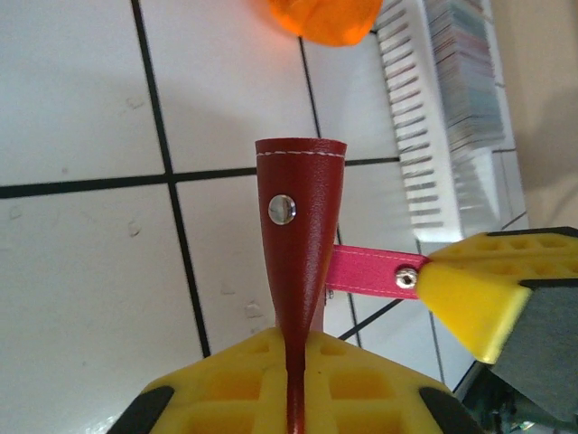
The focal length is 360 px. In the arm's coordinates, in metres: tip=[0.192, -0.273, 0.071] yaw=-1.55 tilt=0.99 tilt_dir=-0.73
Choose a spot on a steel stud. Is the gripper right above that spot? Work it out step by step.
Steel stud: pixel (282, 209)
Where the gripper would land: (175, 330)
Gap right in the image ≈ -0.018 m (as if seen from straight overhead; perspective puts the point's pixel right of the landing spot)
Gap up in the image ≈ 0.033 m
Image right, in the arm's axes = (cos(yaw), sin(yaw)) = (cos(-1.55), sin(-1.55)) = (0.021, -1.000)
Image up, in the arm's axes = (-sin(yaw), cos(yaw)) = (1.000, 0.021)
Move = gap right × image right + gap up × image up = -0.018 × (0.021, -1.000) + 0.033 × (1.000, 0.021) = (0.033, 0.019) m
Goal = tip + move = (0.192, -0.273) + (0.033, 0.019) = (0.225, -0.254) m
Length of the move = √(0.033² + 0.019²) = 0.038 m
Lined up (within 0.02 m)? 0.038 ≥ 0.02, so no
